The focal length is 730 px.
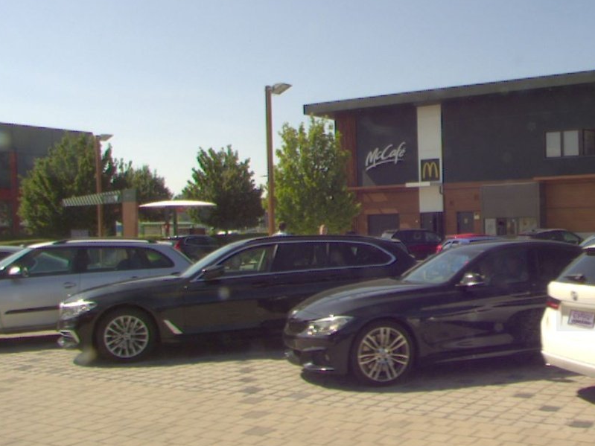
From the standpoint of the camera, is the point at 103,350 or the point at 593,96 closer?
the point at 103,350

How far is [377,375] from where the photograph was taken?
7.62 metres

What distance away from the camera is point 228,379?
318 inches

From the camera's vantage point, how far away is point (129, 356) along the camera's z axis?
958 cm

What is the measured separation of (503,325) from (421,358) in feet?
3.15

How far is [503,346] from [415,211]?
38.0 m

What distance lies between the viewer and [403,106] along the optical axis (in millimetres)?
44278

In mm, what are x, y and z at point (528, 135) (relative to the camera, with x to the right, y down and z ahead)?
(13126, -4846, 40343)

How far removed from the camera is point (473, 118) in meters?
42.5

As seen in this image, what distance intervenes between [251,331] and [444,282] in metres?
3.12

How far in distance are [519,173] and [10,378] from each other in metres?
35.9

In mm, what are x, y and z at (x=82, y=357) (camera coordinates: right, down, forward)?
(-2700, 1687, 10180)

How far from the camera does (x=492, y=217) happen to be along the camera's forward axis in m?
40.7

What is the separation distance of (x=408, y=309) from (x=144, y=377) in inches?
122

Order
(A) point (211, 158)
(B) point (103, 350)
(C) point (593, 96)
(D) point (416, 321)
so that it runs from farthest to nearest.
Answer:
(A) point (211, 158), (C) point (593, 96), (B) point (103, 350), (D) point (416, 321)

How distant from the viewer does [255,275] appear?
9806 millimetres

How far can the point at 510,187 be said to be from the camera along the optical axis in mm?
39909

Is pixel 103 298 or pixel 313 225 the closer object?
pixel 103 298

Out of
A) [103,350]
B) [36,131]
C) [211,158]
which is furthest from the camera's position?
[36,131]

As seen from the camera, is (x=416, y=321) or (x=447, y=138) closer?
(x=416, y=321)

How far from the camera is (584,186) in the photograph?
126 feet

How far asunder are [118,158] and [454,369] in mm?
33625

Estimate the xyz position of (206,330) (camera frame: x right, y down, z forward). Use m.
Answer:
(-1.10, 1.32, 9.71)
